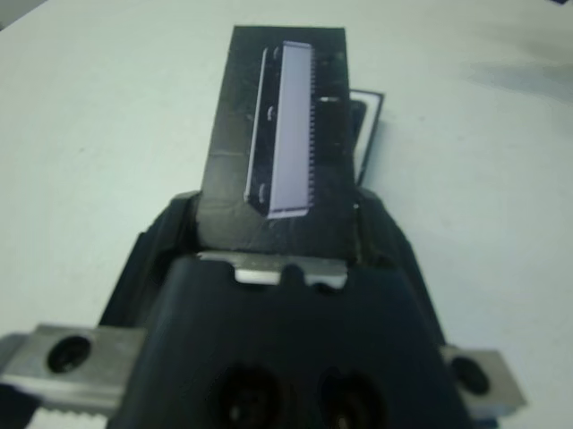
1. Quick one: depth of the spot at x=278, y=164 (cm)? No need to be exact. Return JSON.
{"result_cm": 10}
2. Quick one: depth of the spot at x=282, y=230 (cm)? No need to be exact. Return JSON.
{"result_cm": 9}
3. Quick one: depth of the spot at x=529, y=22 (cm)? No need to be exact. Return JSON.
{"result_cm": 27}
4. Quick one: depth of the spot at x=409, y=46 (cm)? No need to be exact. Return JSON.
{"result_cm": 26}
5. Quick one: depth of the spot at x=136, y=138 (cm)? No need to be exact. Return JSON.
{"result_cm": 23}
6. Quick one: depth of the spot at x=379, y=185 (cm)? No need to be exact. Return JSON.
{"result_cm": 18}
